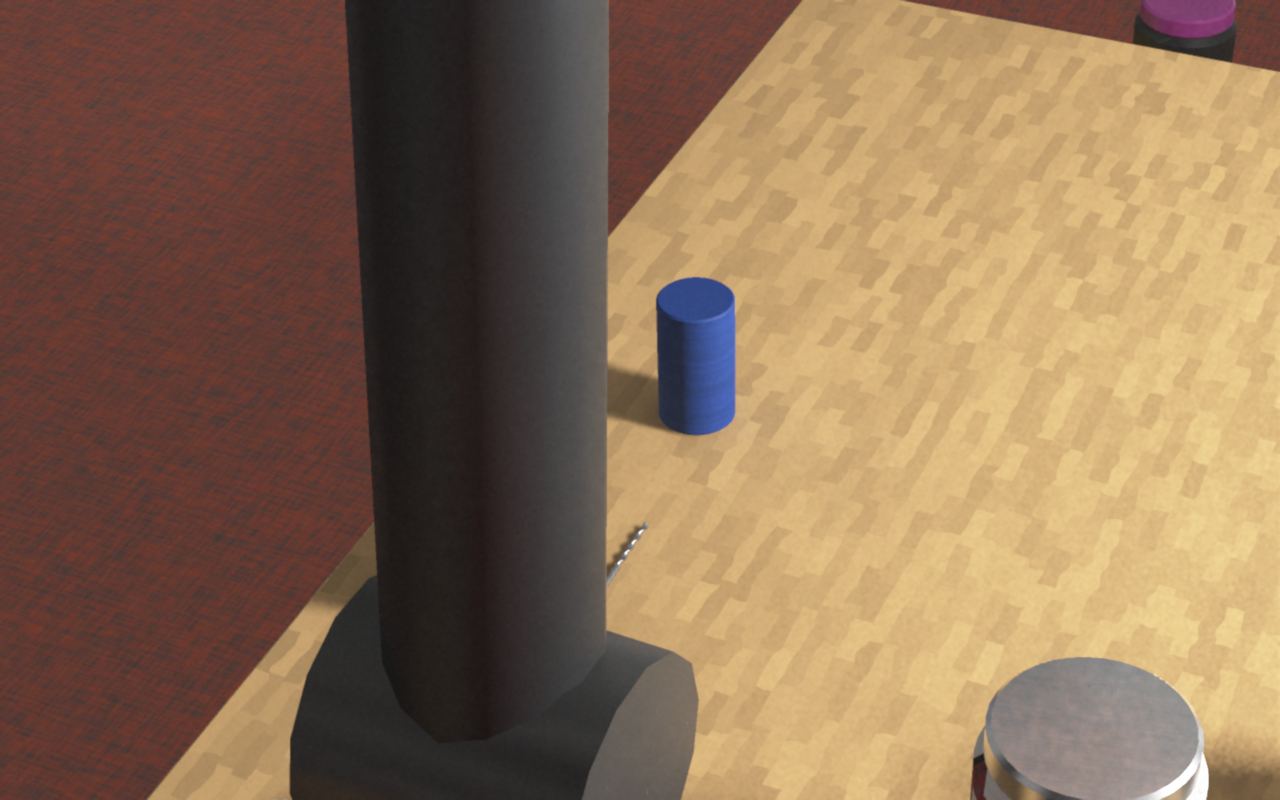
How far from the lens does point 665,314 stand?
1206 mm

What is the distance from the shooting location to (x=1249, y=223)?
4.507 ft

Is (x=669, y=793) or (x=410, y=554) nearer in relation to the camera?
(x=410, y=554)

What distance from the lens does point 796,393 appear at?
1.265 metres

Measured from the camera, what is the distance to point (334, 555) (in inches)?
102.70

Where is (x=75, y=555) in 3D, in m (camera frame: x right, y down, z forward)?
(-0.562, 0.155, 2.618)

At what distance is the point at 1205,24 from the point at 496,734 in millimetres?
1180

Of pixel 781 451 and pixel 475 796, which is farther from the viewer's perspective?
pixel 781 451

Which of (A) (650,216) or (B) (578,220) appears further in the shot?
(A) (650,216)

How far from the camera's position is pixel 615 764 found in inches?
35.22

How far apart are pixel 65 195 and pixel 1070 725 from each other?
7.872ft

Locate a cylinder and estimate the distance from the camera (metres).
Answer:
[696, 355], 1.211 metres

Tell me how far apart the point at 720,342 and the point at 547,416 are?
0.394 metres

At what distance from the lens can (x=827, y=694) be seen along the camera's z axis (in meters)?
1.097

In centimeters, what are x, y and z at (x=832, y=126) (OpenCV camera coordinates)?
(10.7, -15.2, 146.1)

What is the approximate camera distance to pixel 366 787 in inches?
35.73

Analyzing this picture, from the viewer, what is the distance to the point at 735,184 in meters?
1.416

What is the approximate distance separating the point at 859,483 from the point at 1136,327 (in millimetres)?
188
